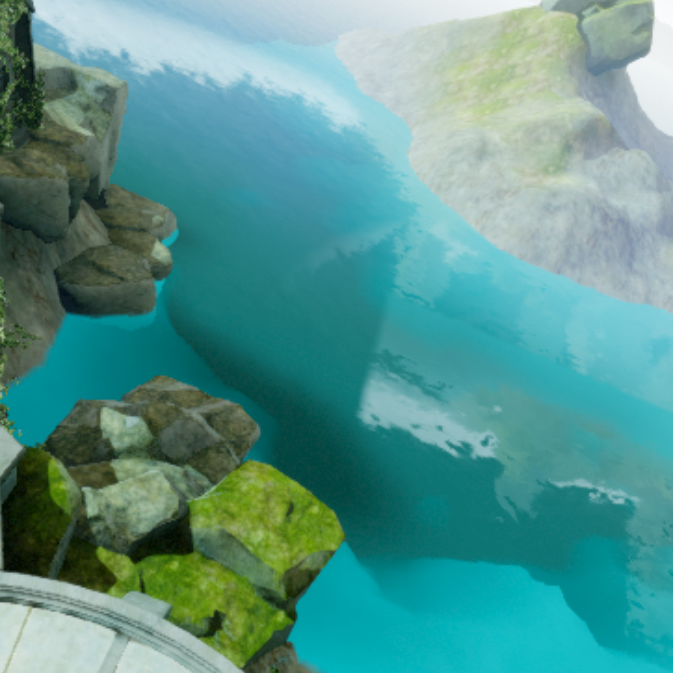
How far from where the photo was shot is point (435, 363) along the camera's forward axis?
124 ft

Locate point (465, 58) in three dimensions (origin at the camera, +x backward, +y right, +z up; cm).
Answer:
(-6384, 1288, 2778)

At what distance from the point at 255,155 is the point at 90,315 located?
3638 cm

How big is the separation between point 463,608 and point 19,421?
16.3 m

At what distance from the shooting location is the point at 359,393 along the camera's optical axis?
38.0 metres

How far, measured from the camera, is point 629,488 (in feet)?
111

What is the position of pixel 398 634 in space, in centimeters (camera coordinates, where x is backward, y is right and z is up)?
(-1814, 195, -949)

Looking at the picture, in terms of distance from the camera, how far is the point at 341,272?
4311 centimetres

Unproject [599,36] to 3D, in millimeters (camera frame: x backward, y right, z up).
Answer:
(-60781, 24845, 28216)

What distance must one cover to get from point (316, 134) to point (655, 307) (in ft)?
112

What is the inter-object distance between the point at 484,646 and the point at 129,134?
166ft

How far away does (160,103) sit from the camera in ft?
202

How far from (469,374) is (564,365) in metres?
6.23

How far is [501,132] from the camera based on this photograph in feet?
163

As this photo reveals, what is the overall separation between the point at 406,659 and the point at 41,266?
1814 centimetres

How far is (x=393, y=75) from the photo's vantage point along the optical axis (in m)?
66.7

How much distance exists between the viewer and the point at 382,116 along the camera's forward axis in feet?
202

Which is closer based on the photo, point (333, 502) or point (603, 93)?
point (333, 502)

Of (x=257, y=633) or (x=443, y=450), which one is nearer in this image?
(x=257, y=633)

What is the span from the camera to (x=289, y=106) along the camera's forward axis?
62.9 metres

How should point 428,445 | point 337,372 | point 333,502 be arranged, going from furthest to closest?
point 337,372 > point 428,445 > point 333,502

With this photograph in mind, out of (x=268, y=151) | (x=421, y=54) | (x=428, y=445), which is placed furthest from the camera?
(x=421, y=54)

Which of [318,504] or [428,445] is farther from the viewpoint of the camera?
[428,445]
